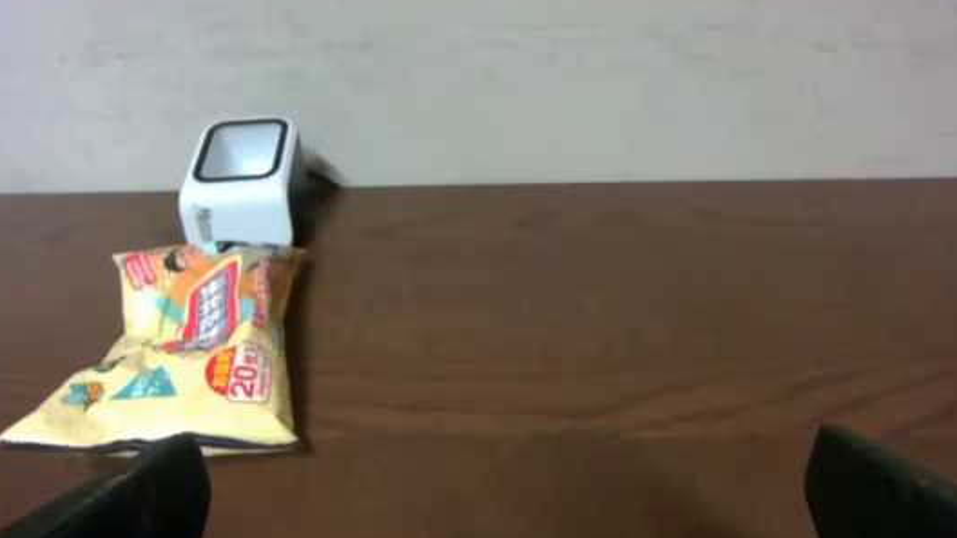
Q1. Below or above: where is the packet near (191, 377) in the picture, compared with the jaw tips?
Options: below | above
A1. above

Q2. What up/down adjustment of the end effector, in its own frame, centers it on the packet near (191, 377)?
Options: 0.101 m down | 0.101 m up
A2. 0.101 m down

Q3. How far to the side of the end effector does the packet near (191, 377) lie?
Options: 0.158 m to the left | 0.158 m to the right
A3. 0.158 m to the left

